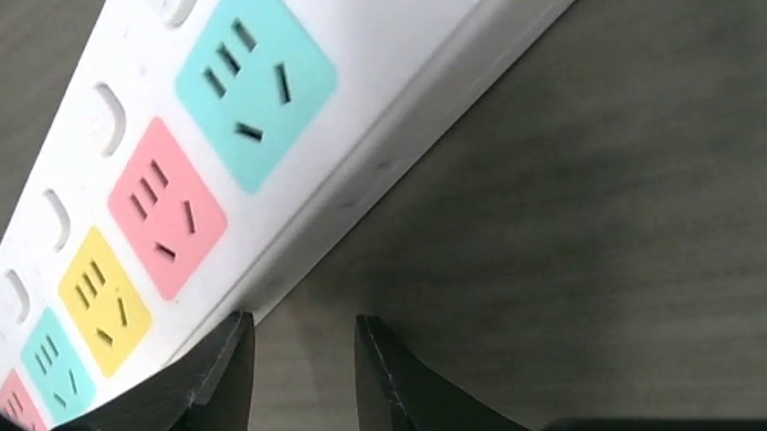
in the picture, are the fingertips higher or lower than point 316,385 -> higher
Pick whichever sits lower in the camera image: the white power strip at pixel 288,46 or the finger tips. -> the finger tips
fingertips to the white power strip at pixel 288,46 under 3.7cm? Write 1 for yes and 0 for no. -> 0
